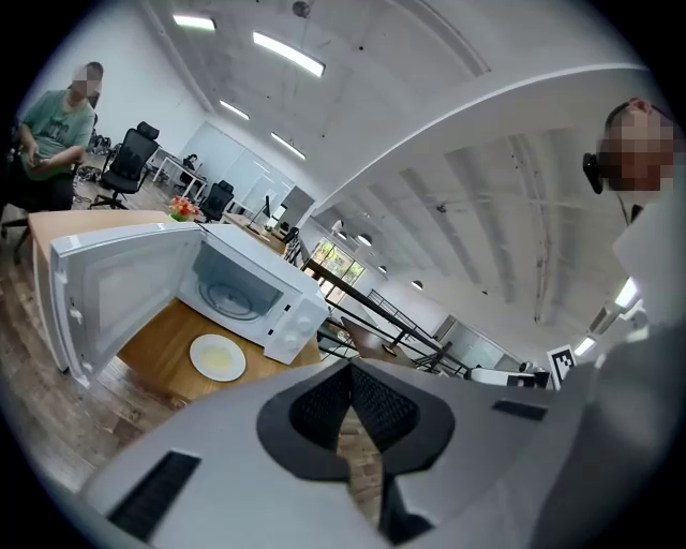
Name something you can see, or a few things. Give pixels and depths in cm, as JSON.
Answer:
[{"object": "microwave", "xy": [259, 292], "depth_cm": 62.0}]

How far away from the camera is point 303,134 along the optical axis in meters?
3.476

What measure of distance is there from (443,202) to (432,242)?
1673 millimetres

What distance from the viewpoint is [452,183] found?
7.807 feet

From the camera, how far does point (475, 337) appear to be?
4851 mm

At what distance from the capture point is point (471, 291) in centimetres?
493.9

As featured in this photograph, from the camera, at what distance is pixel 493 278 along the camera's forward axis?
351.0 centimetres

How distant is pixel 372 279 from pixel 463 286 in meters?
3.489

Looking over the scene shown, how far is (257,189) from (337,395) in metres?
5.661

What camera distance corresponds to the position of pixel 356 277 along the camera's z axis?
6.241 metres

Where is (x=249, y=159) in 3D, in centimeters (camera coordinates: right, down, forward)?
(-289.6, -355.4, 381.9)

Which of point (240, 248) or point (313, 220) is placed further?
point (313, 220)

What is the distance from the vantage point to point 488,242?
2814 mm

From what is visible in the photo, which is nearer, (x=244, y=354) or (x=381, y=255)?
(x=244, y=354)

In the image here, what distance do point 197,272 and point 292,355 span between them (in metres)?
0.426

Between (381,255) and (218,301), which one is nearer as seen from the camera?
(218,301)

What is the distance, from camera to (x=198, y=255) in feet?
1.233

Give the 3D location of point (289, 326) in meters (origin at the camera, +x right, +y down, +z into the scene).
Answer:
(-0.164, 0.147, 0.454)
